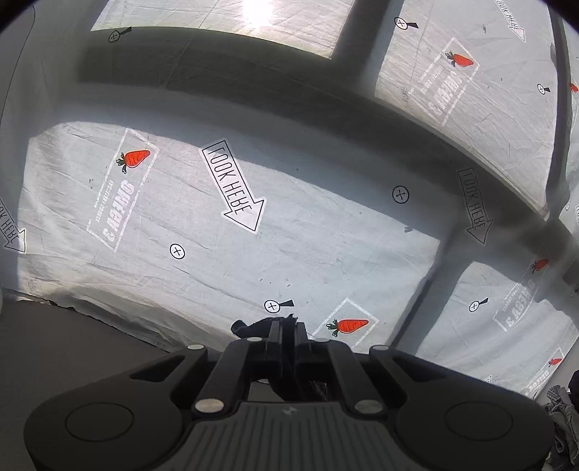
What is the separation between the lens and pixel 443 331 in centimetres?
47.4

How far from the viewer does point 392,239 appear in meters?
0.41

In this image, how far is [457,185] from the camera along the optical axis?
378mm

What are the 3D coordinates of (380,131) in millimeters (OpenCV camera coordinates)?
(138, -198, 355)

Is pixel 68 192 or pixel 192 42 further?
pixel 68 192

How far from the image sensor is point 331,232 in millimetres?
412

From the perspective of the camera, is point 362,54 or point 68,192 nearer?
point 362,54

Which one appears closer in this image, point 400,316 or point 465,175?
point 465,175

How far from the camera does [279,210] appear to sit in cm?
40.2

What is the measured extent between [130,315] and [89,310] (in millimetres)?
99

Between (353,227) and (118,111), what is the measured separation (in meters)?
0.44

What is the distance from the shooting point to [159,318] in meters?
0.48

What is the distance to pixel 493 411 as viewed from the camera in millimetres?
47

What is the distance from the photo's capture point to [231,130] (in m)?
0.36

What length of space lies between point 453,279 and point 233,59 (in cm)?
53.1

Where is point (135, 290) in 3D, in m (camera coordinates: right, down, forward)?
(-0.300, 0.052, 0.467)

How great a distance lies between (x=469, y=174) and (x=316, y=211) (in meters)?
0.28

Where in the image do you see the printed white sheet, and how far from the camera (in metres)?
[253,224], 0.412 metres
